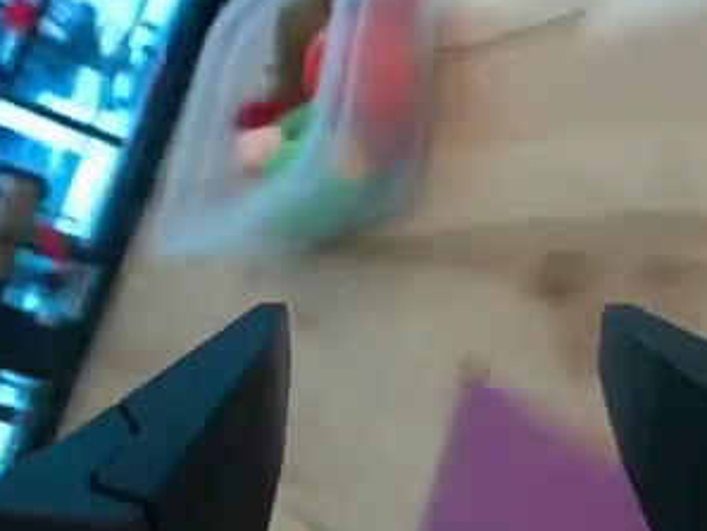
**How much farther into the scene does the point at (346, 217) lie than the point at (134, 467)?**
30.2 centimeters

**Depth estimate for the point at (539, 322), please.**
26.1 centimeters

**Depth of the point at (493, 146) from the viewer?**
31.3 centimeters

